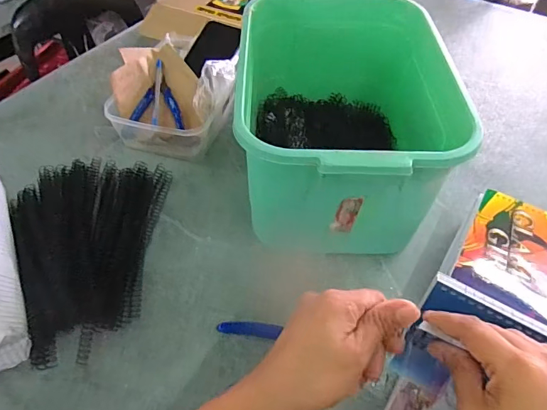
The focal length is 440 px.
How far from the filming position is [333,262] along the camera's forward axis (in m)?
0.543

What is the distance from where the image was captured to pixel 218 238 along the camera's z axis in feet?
1.847

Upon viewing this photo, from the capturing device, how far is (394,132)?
0.646m

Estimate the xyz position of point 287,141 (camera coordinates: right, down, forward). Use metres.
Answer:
(0.021, -0.096, 0.648)

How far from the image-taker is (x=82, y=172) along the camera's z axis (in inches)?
22.50

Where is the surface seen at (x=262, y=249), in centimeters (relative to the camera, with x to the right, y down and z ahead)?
(-1.4, 5.4, 54.3)

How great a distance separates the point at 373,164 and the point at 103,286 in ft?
1.061

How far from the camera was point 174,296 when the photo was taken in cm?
50.6

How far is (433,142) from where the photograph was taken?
1.673 feet

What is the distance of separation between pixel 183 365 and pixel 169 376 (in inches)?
0.64

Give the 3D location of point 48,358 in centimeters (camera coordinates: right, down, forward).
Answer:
(-23.0, 15.6, 44.9)

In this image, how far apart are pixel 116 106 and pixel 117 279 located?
0.883 ft

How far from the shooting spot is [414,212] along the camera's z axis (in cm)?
48.7

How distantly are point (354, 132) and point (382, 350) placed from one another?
41.7 centimetres

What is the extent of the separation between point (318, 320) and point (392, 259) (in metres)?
0.285

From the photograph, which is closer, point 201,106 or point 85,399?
point 85,399

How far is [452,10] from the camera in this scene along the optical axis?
965mm

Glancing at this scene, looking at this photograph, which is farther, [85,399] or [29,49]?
[29,49]

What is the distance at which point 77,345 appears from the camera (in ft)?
1.509

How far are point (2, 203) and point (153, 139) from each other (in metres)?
0.205

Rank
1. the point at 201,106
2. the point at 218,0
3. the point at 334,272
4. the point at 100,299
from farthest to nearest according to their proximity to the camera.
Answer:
the point at 218,0 > the point at 201,106 > the point at 334,272 > the point at 100,299

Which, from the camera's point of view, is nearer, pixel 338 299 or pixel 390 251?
pixel 338 299

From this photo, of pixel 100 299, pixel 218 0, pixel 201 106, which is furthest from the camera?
pixel 218 0
